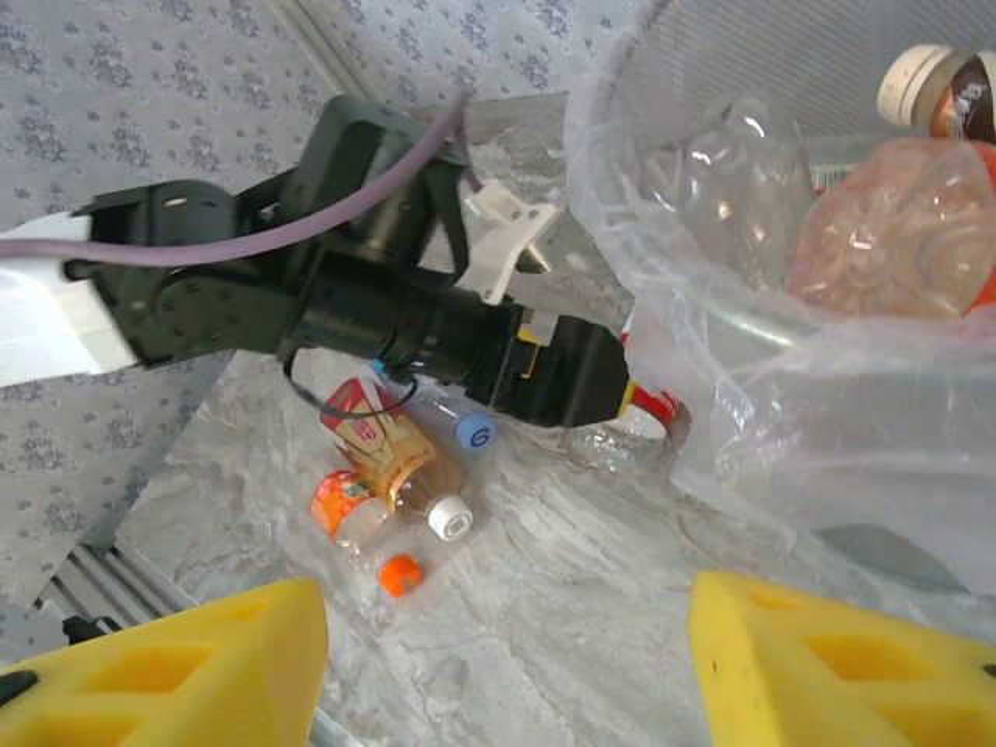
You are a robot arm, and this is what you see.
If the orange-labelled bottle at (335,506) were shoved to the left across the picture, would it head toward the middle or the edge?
the edge
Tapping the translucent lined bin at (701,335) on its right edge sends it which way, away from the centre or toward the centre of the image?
toward the centre
